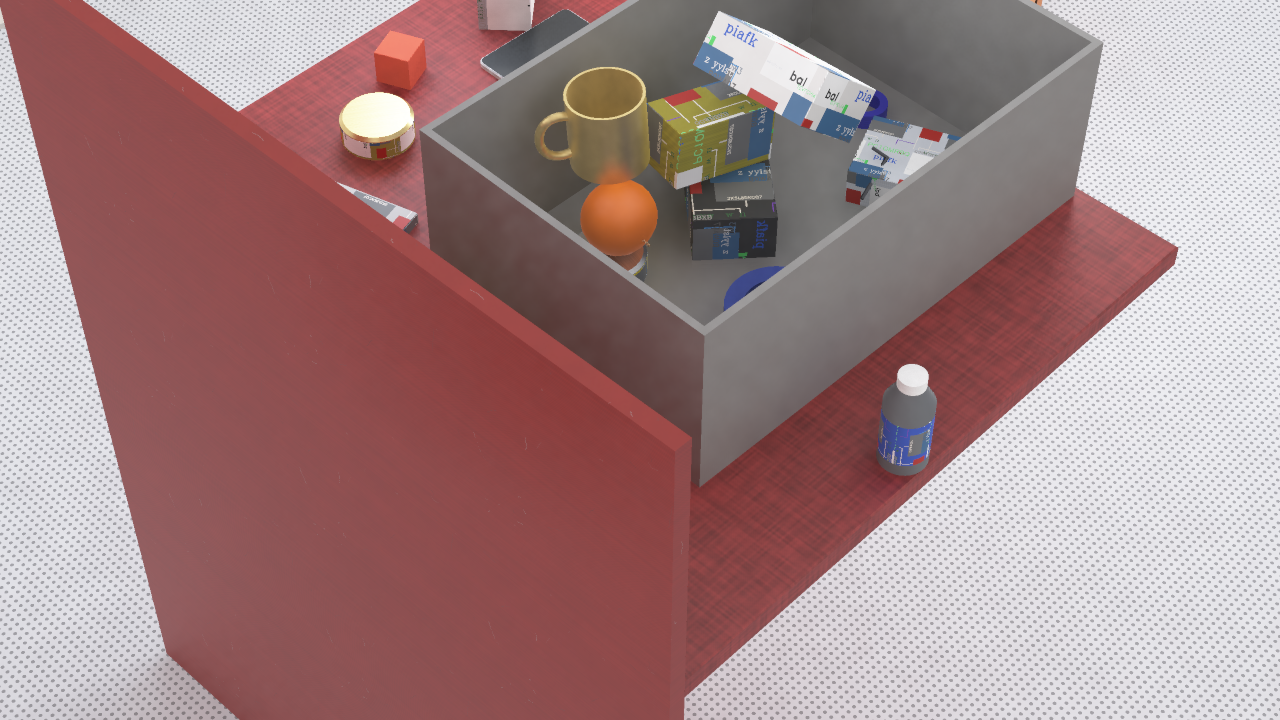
(1) camera to the box at x=784, y=77 distance pls
(a) 1099 cm (b) 507 cm (c) 234 cm
Solution: (c) 234 cm
(2) I want to know how far the mug at x=602, y=126 is from the camera.
(a) 234 cm (b) 857 cm (c) 448 cm
Solution: (a) 234 cm
(3) distance the box at x=784, y=77 and the mug at x=602, y=126
(a) 6 cm (b) 9 cm (c) 19 cm (d) 13 cm
Solution: (c) 19 cm
(4) In terms of depth, which comes first from the camera: the bottle at x=906, y=422 or the can at x=377, y=126?
(a) the bottle (b) the can
Solution: (a) the bottle
(5) How much distance separates the camera from the point at x=760, y=138?
(a) 445 cm (b) 801 cm (c) 247 cm
Solution: (c) 247 cm
